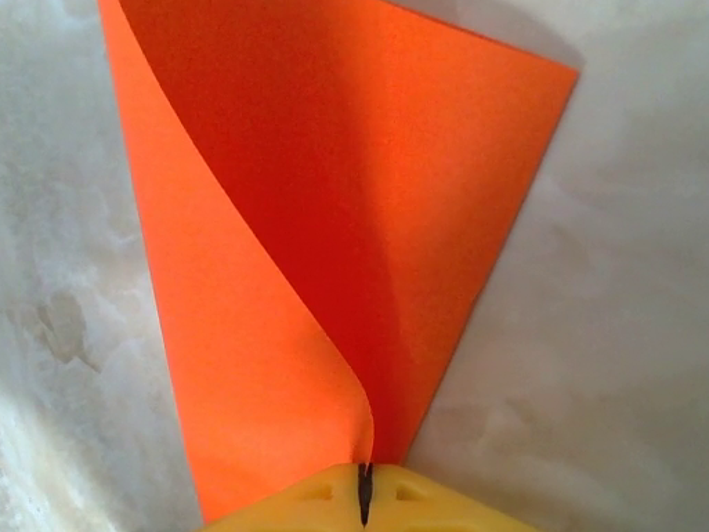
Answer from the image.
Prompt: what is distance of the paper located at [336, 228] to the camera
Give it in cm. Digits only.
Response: 8.9

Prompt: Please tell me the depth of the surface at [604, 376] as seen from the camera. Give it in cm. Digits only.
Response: 7.0

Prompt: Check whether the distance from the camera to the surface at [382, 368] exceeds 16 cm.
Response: Nope.

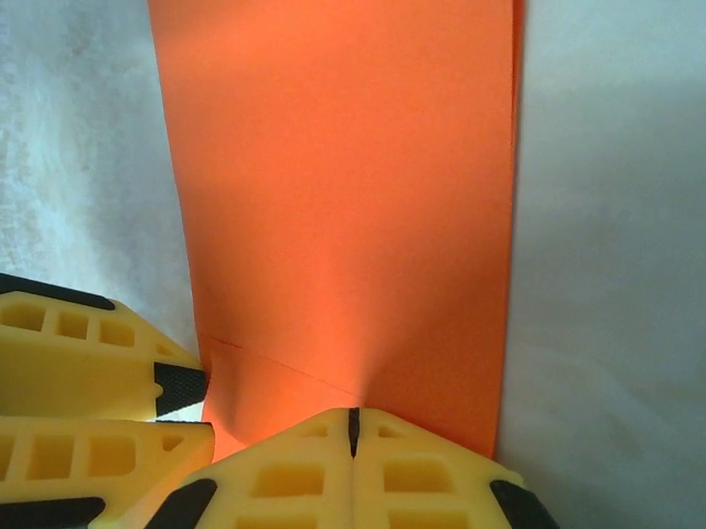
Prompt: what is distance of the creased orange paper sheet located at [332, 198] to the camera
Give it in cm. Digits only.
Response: 9.0

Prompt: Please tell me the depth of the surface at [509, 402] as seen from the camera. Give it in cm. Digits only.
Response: 7.3

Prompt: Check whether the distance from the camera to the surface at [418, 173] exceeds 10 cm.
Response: Nope.

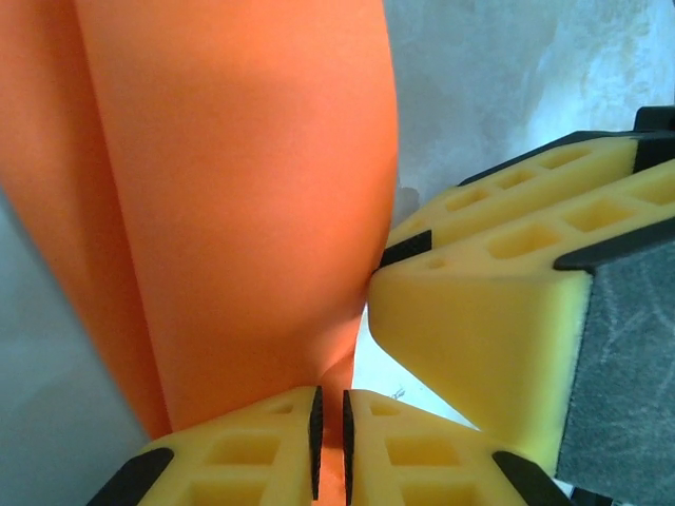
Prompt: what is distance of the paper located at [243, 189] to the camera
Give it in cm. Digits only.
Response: 6.6

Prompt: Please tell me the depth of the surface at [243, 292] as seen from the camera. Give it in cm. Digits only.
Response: 7.2

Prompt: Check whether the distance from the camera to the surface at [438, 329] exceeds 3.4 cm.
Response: Yep.

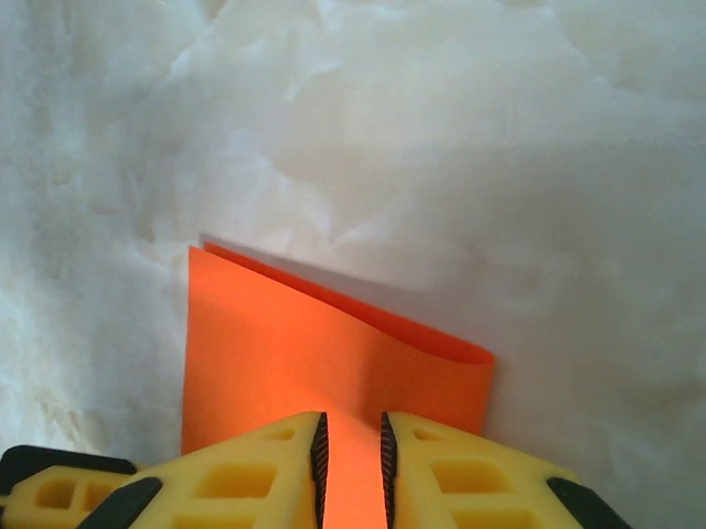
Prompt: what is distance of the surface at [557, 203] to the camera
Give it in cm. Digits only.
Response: 7.7

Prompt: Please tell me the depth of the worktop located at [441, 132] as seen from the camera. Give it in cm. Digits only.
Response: 8.8

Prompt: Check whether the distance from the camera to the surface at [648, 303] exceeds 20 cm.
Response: Nope.

